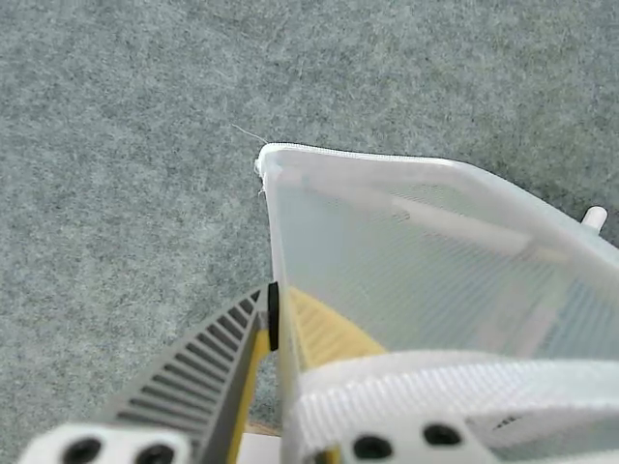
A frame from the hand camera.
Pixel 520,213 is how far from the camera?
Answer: About 204 millimetres.
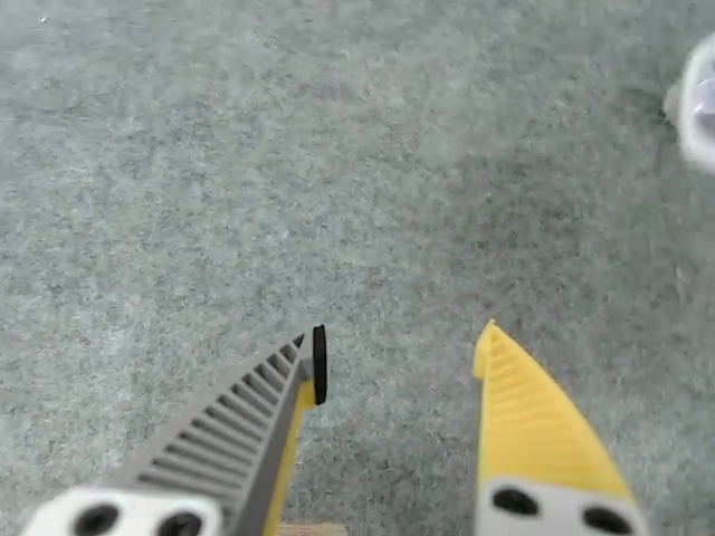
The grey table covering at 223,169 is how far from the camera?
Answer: About 272 millimetres.
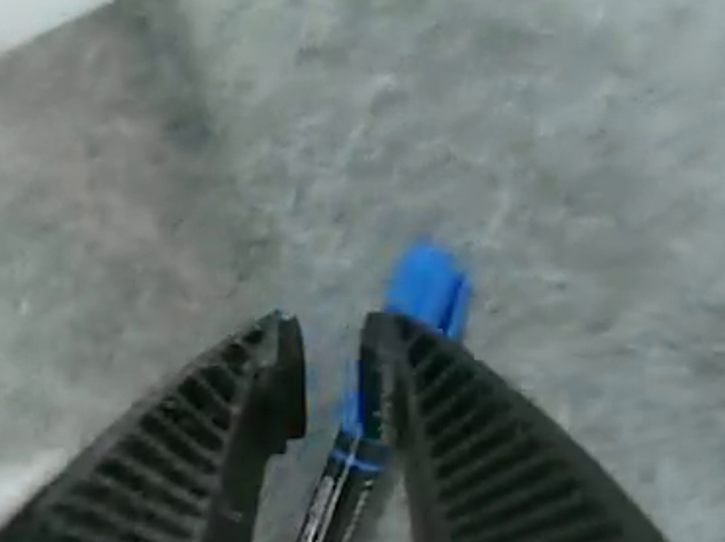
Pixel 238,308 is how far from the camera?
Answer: About 183 millimetres.
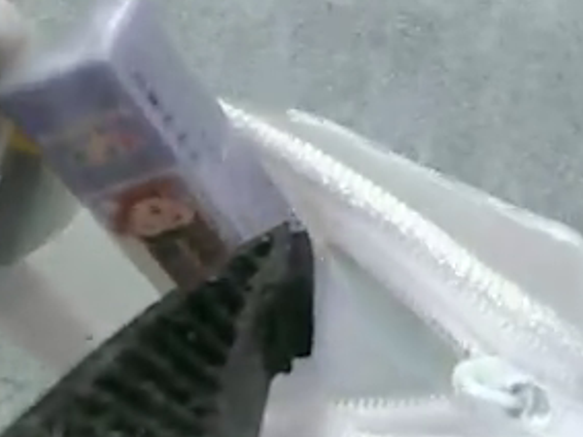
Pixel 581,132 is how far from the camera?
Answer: About 322 millimetres.
